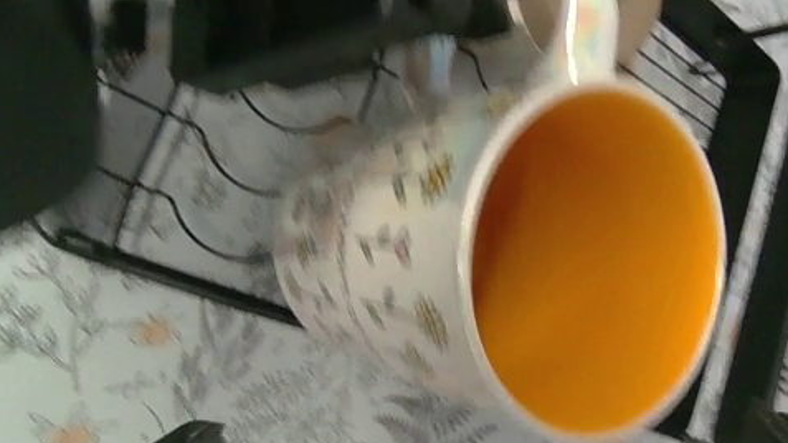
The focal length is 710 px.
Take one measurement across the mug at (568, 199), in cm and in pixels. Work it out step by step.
Physical size ≈ 9.3 cm
Endpoints: (409, 377), (658, 99)
Size in the image = sqrt((658 - 409)^2 + (377 - 99)^2) = 373 px
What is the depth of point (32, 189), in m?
0.07
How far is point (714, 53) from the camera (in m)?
0.53
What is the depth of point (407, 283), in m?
0.16
